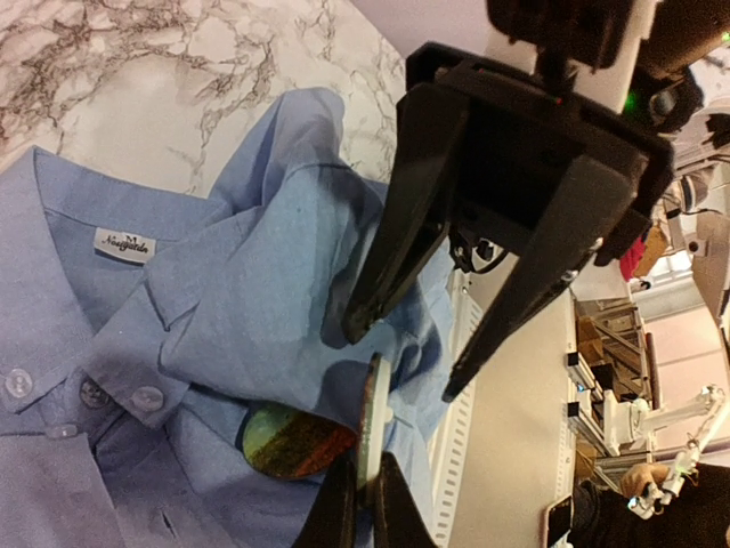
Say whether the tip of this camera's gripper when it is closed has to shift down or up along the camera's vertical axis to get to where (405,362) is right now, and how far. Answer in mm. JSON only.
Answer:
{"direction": "up", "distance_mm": 22}

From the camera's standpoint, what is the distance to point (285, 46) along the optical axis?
31.6 centimetres

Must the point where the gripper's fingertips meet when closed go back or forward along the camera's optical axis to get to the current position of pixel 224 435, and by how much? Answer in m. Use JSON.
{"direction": "forward", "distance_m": 0.029}

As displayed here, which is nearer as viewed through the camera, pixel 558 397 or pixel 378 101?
pixel 378 101

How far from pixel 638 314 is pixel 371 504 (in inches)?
136.23

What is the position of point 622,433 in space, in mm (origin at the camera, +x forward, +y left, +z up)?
(769, -654, -414)

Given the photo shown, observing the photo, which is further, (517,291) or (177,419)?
(177,419)

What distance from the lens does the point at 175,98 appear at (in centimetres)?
22.1

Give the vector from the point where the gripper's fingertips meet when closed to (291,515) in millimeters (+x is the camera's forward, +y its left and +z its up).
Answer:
(2, 20, -18)

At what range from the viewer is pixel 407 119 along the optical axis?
0.110m

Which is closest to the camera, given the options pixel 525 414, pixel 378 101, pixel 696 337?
pixel 378 101

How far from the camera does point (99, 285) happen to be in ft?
0.488

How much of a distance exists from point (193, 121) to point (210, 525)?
0.755 ft

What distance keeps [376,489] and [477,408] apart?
1.209ft

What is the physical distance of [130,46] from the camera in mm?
201

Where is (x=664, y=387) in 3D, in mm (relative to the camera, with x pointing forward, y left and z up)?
(2456, -2509, -988)

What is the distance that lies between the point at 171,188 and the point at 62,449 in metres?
0.159

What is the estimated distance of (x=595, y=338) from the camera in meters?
2.721

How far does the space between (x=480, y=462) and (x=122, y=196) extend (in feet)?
1.363

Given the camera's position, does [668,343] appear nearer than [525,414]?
No

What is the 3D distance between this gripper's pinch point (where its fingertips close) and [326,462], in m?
0.014

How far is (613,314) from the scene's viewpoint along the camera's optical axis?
2915 mm

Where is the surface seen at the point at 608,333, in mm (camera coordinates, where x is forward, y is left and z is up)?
(2886, -2137, -567)

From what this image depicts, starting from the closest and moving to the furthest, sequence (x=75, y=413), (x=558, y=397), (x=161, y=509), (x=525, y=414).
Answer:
1. (x=161, y=509)
2. (x=75, y=413)
3. (x=525, y=414)
4. (x=558, y=397)

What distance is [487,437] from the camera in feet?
1.333

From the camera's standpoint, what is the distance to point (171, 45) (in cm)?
22.6

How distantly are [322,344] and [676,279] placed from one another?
408.0 centimetres
